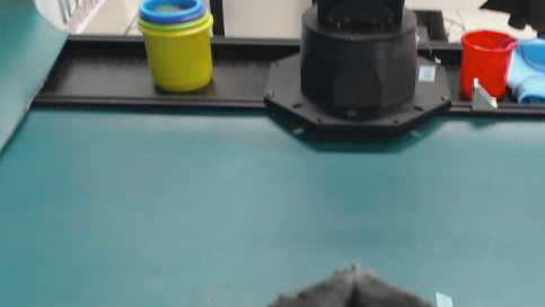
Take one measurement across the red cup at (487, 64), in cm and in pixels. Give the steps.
Actual span ~ 5.5 cm
Opposite edges: (462, 63), (509, 65)
Span in pixels = sqrt((509 - 462)**2 + (65 - 63)**2) = 47 px
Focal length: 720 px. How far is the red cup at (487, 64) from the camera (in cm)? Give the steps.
Distance = focal length * actual span / span in pixels = 720 * 5.5 / 47 = 84.3 cm
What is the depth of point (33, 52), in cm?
85.0
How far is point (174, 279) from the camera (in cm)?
57.6
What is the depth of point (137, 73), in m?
0.917
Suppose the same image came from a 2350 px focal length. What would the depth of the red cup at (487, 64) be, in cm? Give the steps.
Distance = focal length * actual span / span in pixels = 2350 * 5.5 / 47 = 275.0 cm
